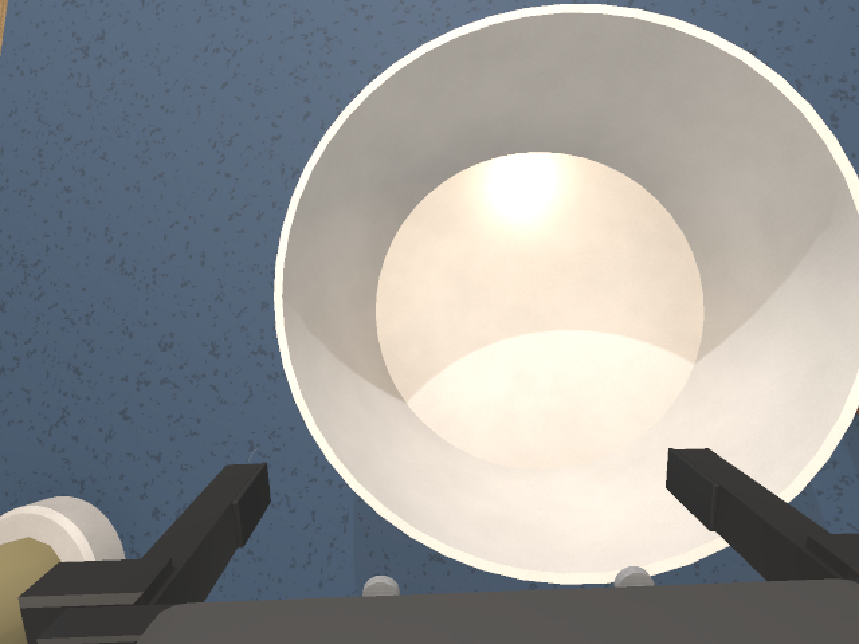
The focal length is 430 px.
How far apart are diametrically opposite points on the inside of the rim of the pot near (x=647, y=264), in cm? 19
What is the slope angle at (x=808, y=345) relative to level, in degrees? 85
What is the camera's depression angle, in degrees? 79
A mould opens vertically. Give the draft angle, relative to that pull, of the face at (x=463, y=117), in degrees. 11
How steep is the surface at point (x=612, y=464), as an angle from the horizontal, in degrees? 74
